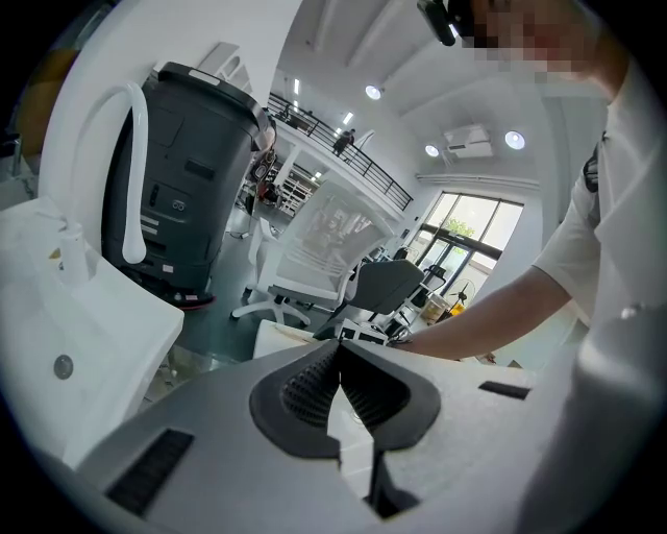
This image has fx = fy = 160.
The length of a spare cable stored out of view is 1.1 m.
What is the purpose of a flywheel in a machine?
A flywheel stores rotational energy and helps to keep a machine's speed steady.
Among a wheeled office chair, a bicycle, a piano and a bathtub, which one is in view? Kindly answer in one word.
Chair
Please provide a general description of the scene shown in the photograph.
A wide-angle camera looks past dark, ridged jaws into a bright, high-ceilinged room with white walls and large windows. An office chair with a mesh back and a large dark machine stand on the floor, and a railed upper level is visible behind them. A person in a white top reaches in from the right.
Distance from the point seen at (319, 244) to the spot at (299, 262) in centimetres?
The distance separating the spot at (299, 262) and the point seen at (319, 244) is roughly 11.9 cm.
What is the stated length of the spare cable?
1.1 m
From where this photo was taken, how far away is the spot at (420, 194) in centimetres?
As far as I can tell, the spot at (420, 194) is 563.0 cm from the camera.
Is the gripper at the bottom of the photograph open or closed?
Partly open, with the tips together
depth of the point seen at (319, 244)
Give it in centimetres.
The point seen at (319, 244) sits 68.4 cm from the camera.
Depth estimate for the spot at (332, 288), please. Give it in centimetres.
As far as I can tell, the spot at (332, 288) is 84.2 cm from the camera.
